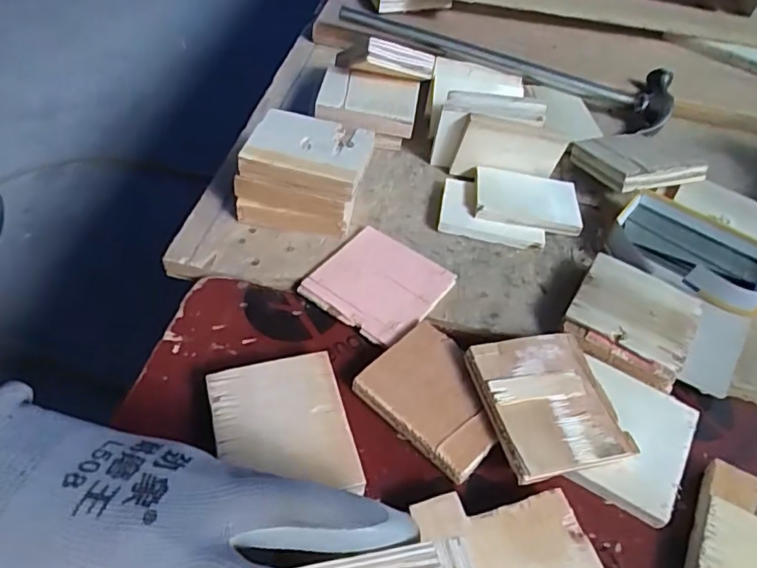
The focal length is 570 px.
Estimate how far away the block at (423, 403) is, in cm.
37.3
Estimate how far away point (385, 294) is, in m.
0.43
